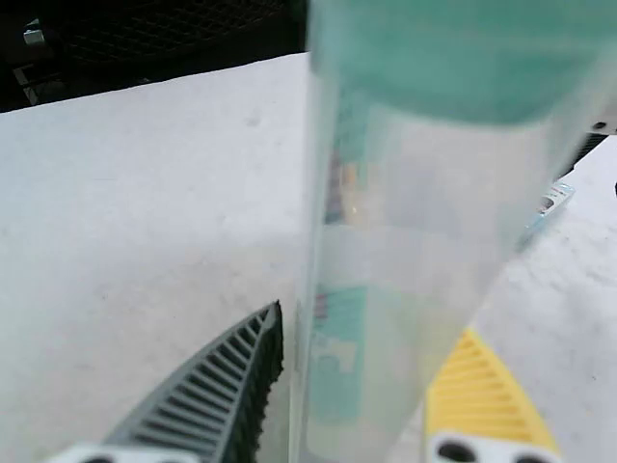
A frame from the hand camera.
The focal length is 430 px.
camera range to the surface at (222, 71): 445 mm
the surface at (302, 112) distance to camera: 394 mm
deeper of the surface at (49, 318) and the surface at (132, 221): the surface at (132, 221)
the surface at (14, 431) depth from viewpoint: 218 mm
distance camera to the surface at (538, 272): 266 mm
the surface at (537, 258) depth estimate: 272 mm
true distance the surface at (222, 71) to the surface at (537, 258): 340 mm
